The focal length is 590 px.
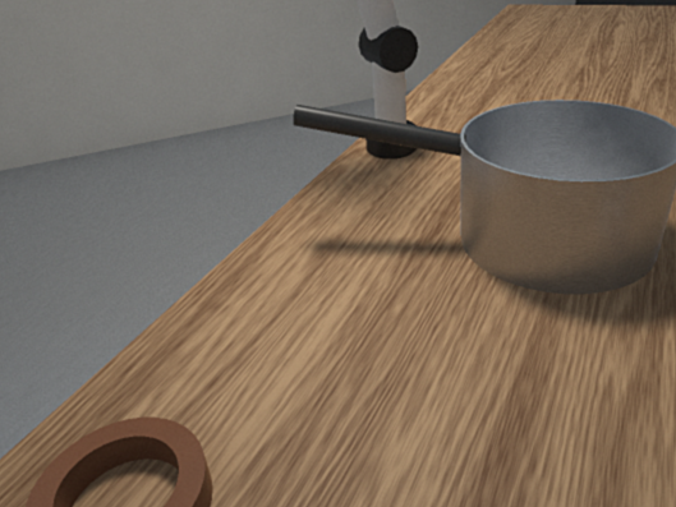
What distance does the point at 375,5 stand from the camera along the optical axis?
0.71m

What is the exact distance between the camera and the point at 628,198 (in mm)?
479

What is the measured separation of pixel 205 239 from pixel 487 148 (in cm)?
177.4

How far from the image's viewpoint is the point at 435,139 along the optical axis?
0.57 metres

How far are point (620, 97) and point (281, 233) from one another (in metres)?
0.63

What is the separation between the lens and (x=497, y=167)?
50.5 cm

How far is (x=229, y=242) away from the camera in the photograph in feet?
7.38

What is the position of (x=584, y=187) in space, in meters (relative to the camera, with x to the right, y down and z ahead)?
(0.200, -0.054, 0.472)

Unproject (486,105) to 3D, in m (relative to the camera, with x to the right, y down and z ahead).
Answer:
(0.245, -0.245, 0.966)

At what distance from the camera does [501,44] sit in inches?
50.51

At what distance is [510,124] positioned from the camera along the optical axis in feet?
2.10

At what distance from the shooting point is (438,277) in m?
0.57

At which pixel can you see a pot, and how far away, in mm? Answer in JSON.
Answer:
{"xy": [550, 213], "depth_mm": 495}

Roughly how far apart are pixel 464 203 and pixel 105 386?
0.36 metres
